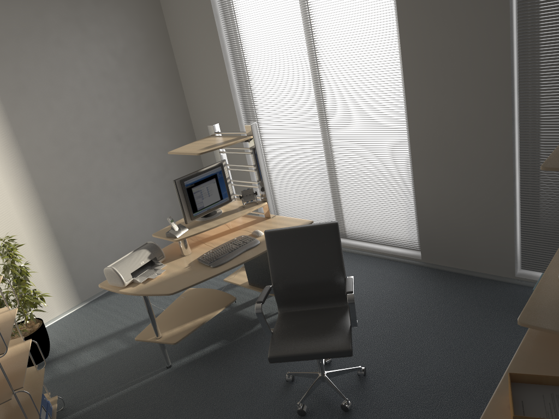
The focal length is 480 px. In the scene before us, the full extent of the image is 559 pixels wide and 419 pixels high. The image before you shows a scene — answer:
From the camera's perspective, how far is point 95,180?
495cm

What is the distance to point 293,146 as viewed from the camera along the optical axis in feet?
16.3

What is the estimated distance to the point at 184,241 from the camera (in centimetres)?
378

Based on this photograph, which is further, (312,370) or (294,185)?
(294,185)

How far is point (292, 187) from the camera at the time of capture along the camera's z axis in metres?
5.20

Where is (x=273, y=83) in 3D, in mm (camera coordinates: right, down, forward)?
(-64, -1295, 4962)

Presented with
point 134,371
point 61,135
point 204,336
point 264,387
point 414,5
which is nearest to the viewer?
point 264,387

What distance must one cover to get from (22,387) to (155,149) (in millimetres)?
3145

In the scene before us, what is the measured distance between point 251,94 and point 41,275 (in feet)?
9.14

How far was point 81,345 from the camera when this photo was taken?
4.28 meters

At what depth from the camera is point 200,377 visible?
3.56 meters

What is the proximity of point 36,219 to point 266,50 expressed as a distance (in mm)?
2717

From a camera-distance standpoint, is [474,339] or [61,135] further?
[61,135]

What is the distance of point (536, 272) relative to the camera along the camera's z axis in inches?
153

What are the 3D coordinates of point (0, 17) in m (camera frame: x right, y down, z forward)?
(-2.40, -1.65, 4.16)

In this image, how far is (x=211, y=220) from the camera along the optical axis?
3.98 meters

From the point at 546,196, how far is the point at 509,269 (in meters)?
0.68

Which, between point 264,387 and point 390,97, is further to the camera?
point 390,97

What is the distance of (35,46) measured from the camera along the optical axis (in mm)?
4392

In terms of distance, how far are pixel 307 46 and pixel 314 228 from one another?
2.15 metres

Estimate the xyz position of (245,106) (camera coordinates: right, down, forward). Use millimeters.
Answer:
(-373, -1125, 5291)

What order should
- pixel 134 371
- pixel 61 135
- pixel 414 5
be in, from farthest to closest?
pixel 61 135 > pixel 134 371 > pixel 414 5

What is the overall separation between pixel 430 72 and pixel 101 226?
139 inches
